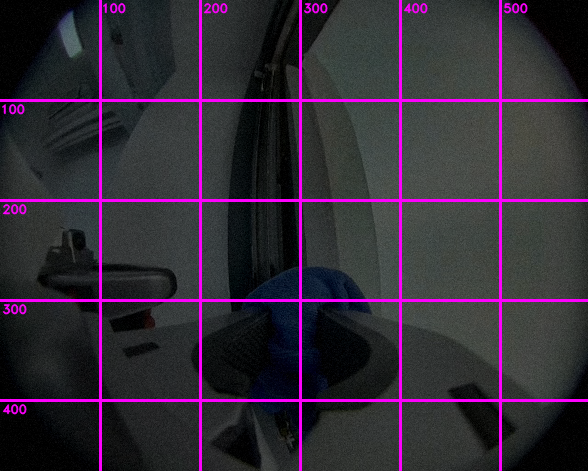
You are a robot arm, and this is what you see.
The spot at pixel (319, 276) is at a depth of 10.4 centimetres.
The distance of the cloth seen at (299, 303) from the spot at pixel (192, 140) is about 31.7 centimetres.
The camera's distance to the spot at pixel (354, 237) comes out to 14.1 centimetres.
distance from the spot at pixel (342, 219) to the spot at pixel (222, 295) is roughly 20.2 centimetres
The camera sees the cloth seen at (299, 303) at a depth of 9.5 centimetres.
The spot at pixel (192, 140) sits 19.6 centimetres from the camera.
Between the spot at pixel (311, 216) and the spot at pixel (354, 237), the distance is 5.3 centimetres.
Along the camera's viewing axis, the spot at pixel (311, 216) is 16.0 centimetres out.
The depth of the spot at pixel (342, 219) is 15.7 centimetres.
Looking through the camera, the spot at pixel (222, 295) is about 18.9 centimetres away.
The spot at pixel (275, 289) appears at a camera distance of 10.1 centimetres.
